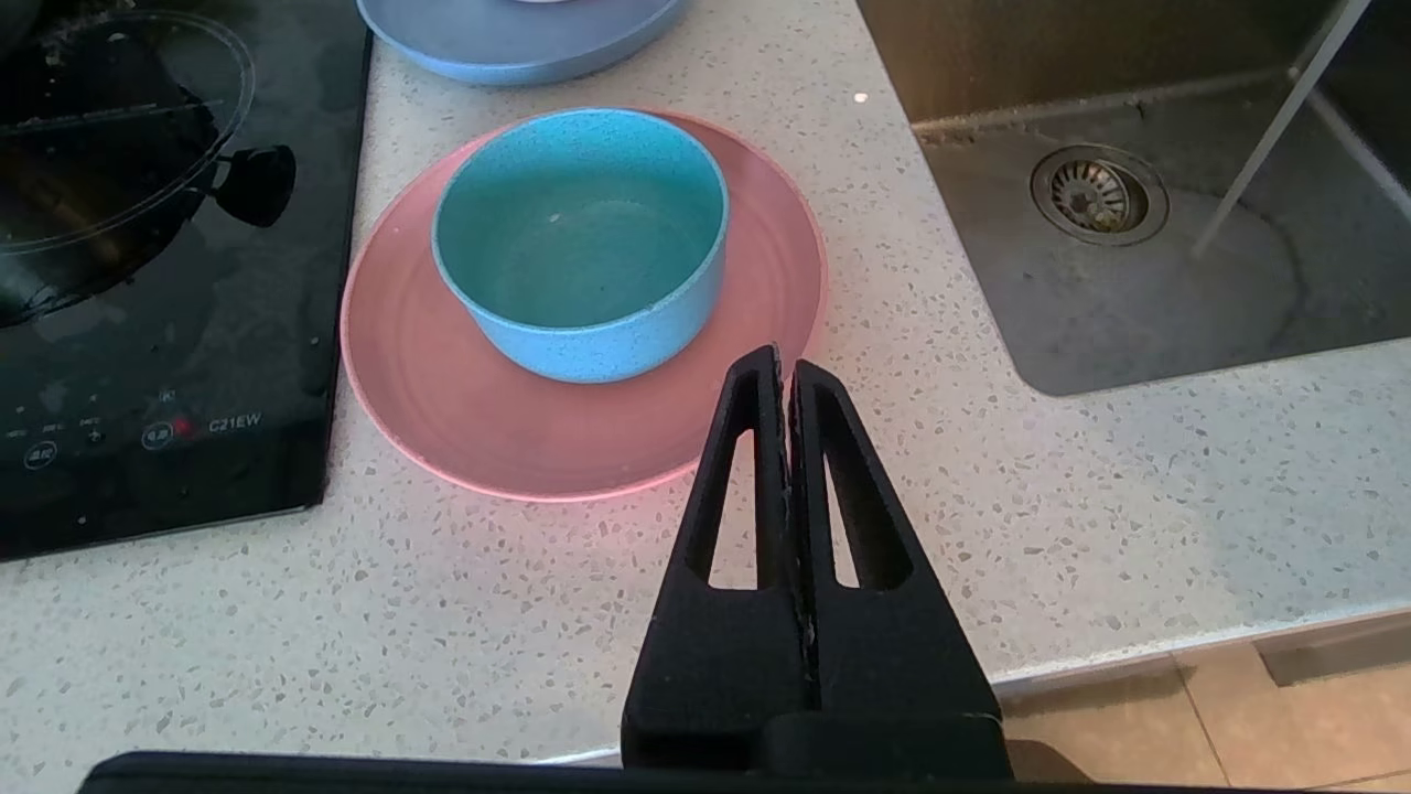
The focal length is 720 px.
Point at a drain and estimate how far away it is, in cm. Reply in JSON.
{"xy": [1099, 194], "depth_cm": 55.9}
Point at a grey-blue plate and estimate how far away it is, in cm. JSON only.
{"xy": [492, 42], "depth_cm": 34.5}
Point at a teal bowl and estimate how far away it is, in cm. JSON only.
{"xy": [580, 222], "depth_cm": 27.3}
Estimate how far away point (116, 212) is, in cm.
30.6
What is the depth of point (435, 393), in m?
0.240
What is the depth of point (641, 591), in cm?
22.7
